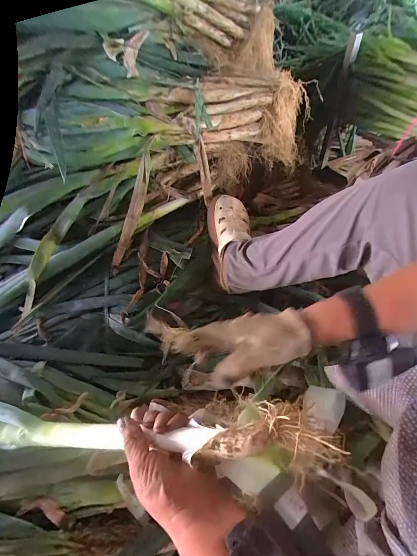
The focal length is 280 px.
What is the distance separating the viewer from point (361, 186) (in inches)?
16.10

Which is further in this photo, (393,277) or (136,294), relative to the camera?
(136,294)

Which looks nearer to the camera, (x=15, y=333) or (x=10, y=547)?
(x=10, y=547)

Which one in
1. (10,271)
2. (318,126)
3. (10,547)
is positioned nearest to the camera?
(10,547)

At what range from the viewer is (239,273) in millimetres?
633

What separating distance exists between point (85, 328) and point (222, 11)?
862 mm

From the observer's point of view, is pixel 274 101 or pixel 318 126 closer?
pixel 274 101

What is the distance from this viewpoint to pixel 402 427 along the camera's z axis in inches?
11.83

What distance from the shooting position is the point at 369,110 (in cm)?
83.8

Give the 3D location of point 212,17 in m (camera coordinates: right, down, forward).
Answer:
(0.011, -0.662, 0.709)

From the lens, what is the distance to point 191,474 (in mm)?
252

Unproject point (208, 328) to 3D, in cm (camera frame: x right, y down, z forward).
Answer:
(0.0, 5.8, 32.2)

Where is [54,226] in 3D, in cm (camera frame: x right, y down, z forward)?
(-36.9, -12.4, 67.0)

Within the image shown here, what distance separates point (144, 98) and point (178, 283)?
43.9 centimetres

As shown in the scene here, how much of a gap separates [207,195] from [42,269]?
1.453ft

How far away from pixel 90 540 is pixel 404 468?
458 mm

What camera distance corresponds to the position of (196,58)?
0.729 meters

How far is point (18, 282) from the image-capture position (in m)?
0.677

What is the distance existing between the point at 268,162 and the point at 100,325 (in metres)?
0.607

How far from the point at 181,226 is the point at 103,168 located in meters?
0.235

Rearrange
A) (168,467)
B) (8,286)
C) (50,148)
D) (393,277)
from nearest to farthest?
(168,467)
(393,277)
(50,148)
(8,286)

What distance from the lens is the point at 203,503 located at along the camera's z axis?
0.233 metres

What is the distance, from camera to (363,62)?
0.858 metres
